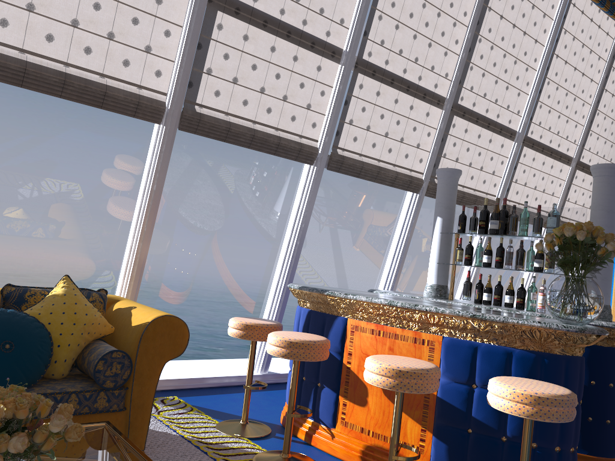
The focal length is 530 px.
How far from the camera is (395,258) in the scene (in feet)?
20.0

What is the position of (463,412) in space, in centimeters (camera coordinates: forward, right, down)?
(298, 81, 99)

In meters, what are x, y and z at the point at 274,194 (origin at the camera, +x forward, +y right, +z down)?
(26.25, -2.21, -2.07)

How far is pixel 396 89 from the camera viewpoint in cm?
537

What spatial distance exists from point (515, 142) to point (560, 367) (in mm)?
4572

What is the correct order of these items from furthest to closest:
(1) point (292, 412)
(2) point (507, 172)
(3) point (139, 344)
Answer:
(2) point (507, 172), (1) point (292, 412), (3) point (139, 344)

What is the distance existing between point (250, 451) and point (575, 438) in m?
1.91

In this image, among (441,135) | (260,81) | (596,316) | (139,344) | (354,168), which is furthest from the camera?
(441,135)

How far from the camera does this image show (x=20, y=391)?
6.24ft

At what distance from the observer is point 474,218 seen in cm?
443

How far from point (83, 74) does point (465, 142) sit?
4.21 m

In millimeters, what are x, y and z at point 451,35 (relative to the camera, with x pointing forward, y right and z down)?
(5612, 1393, -2113)

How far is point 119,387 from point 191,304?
74.5 ft

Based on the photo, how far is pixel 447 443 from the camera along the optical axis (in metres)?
3.01

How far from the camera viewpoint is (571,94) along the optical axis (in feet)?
23.8

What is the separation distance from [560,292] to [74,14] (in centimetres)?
346

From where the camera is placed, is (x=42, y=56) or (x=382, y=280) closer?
(x=42, y=56)

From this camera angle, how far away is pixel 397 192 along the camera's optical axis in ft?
93.4

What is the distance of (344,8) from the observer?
15.6ft

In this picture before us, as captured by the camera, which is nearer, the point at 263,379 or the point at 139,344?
the point at 139,344

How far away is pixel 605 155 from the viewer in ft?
27.2

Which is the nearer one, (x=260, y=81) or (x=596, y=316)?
(x=596, y=316)

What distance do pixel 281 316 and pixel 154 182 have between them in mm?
1882
